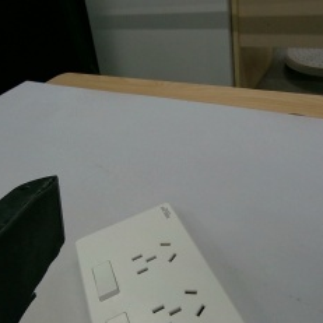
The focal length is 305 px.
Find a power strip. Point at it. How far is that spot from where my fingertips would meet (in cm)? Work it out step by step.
Where the fingertips would meet: at (194, 185), depth ≈ 11.2 cm
Power strip: at (154, 278), depth ≈ 20.8 cm
Forward = object depth - fingertip depth = 20.8 - 11.2 = 9.6 cm
Right of the fingertips ≈ -2.0 cm
Down from the fingertips ≈ 7.0 cm
Total distance = sqrt(forward^2 + right^2 + down^2) = sqrt(9.6^2 + (-2.0)^2 + 7.0^2) = 12.0 cm
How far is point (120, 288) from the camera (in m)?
0.207
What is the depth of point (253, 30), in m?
1.412
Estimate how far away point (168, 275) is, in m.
0.208
